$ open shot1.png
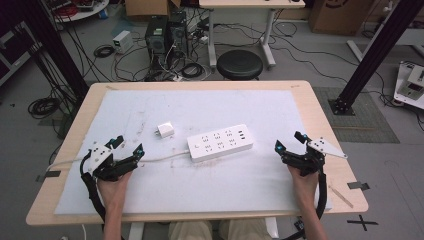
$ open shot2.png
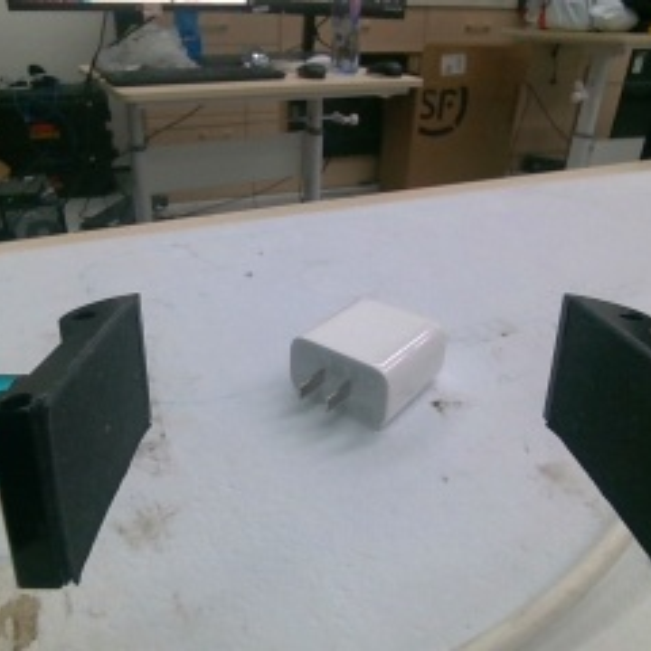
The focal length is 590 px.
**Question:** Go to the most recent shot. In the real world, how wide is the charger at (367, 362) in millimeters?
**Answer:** 56

